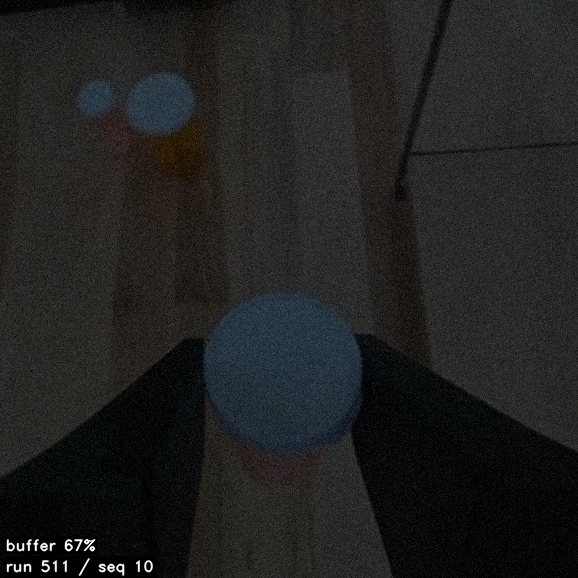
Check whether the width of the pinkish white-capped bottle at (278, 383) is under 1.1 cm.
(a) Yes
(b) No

(b)

